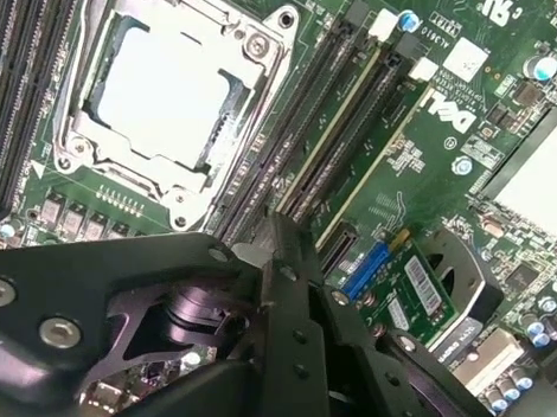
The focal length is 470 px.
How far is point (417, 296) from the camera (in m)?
0.17
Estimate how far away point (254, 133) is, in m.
0.19
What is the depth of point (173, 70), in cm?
17.7
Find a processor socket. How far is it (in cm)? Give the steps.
Position in the image: (174, 74)
Opposite edges: (66, 68), (257, 125)
Span in the image = √((257 − 66)² + (125 − 68)²) = 199 px
Real span ≈ 7.8 cm
Distance from the camera = focal length × real span / span in the image = 470 × 7.8 / 199 = 18.4 cm
